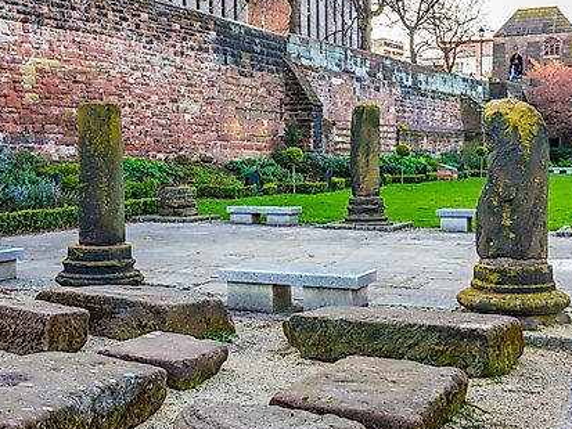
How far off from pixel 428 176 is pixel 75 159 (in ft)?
47.1

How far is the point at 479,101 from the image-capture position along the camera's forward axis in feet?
129

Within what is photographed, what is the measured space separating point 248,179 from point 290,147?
3.78 m

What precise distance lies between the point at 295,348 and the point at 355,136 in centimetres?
873

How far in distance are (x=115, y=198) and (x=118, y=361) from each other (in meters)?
3.54

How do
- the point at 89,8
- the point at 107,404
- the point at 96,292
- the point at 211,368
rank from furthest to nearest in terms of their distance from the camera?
1. the point at 89,8
2. the point at 96,292
3. the point at 211,368
4. the point at 107,404

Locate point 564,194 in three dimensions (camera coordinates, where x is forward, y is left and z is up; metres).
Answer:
(20.96, -6.39, 0.47)

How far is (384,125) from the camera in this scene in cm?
3179

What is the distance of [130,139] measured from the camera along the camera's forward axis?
19015 mm

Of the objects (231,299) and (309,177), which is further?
(309,177)

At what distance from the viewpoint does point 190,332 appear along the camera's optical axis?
18.1 ft

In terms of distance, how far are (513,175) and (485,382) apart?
173 cm

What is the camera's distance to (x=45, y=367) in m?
3.78

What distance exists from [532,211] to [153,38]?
15.1m

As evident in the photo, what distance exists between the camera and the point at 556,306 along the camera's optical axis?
595 cm

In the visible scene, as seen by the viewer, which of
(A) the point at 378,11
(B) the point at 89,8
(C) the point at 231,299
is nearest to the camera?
(C) the point at 231,299

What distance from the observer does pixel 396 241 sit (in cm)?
1174

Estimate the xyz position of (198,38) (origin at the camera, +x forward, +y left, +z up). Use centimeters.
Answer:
(2133, 211, 428)

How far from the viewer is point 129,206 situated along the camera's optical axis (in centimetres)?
1520

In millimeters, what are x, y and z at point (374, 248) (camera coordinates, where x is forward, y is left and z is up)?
(10879, -1066, -409)

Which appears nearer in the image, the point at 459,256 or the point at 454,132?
the point at 459,256

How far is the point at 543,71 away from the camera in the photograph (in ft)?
159

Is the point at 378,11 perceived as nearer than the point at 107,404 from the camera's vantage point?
No
